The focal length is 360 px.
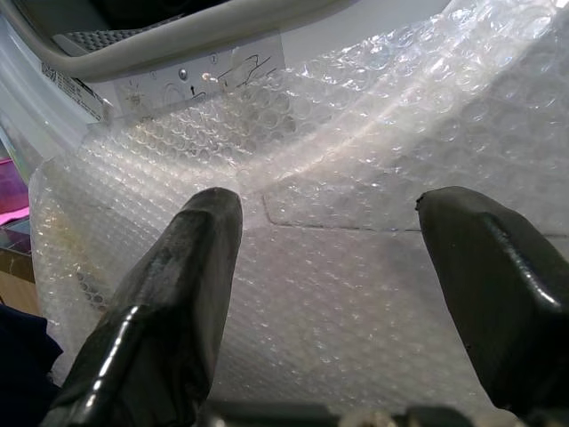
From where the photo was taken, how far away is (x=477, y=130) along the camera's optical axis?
0.115m

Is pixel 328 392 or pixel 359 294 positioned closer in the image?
pixel 359 294

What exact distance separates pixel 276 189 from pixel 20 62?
0.254m

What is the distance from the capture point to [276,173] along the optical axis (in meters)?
0.158

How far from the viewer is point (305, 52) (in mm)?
152

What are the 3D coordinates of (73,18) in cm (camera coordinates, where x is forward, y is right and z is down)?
(28.9, -17.2, -15.5)

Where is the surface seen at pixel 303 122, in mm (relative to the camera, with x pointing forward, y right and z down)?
(146, 7, -35)

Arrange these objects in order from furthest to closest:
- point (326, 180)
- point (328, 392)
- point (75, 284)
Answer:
point (75, 284) > point (328, 392) > point (326, 180)

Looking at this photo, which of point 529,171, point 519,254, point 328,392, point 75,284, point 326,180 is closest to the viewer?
point 519,254

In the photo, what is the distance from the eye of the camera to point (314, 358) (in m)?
0.192

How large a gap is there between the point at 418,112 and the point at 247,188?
8.2 centimetres

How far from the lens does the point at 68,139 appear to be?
25.1cm

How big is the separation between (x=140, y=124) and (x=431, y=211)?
179mm

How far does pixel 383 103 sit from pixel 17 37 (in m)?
0.301

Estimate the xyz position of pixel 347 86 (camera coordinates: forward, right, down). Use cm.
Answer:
(13.3, 2.3, -4.5)

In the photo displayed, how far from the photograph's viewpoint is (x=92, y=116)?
24.9 centimetres

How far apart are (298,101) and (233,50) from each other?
0.053 meters

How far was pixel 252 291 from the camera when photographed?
192mm

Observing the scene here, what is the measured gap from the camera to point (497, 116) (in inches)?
4.39

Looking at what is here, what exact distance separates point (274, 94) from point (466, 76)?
76mm

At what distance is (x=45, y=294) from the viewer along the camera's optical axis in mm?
323

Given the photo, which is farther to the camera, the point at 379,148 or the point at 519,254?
the point at 379,148

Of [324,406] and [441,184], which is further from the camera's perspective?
[324,406]
